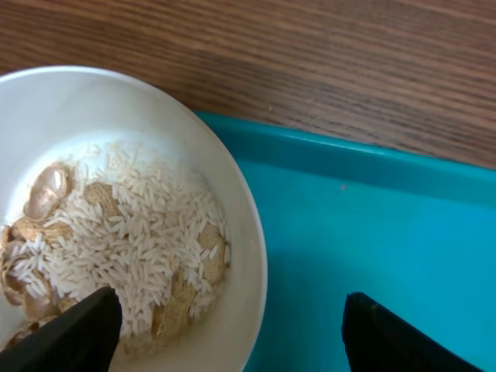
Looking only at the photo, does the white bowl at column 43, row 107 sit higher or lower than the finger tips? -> higher
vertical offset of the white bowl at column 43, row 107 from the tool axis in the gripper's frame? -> up by 4.7 cm
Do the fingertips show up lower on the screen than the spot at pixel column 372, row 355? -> no
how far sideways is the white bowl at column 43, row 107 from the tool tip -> left by 6.2 cm
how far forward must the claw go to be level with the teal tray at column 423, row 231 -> 4.9 cm
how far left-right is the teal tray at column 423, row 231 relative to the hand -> right by 8.2 cm
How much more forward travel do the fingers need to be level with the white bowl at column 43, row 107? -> 4.1 cm
